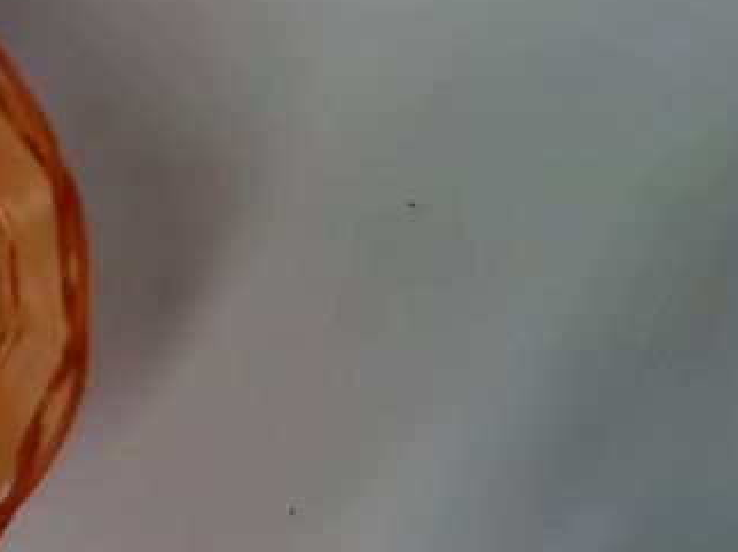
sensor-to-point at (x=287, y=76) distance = 365mm
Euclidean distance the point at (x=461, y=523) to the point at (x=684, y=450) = 55mm
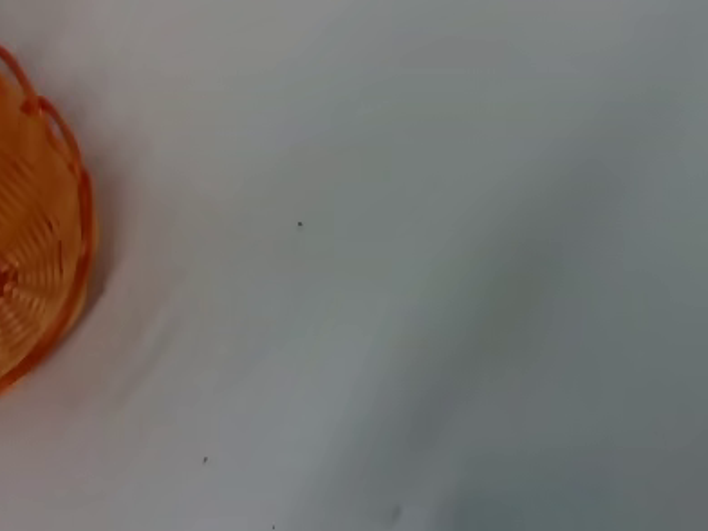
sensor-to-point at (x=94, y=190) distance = 369mm
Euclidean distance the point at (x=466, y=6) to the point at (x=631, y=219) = 86mm
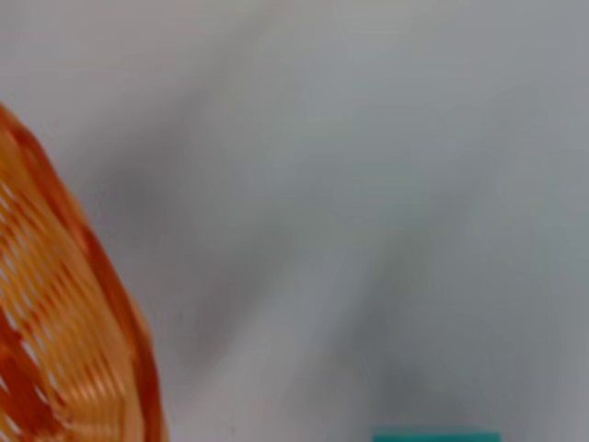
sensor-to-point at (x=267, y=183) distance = 344mm
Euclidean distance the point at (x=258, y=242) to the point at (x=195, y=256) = 38mm
